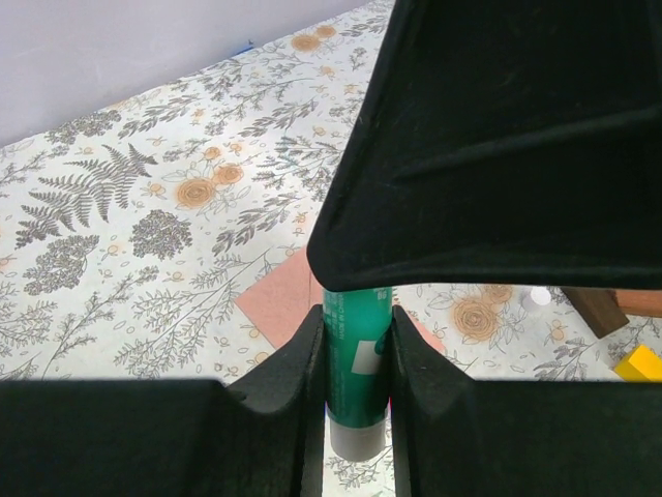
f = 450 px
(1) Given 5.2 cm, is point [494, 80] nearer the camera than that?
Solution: no
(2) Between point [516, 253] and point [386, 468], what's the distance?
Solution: 31 cm
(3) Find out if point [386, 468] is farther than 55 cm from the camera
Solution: no
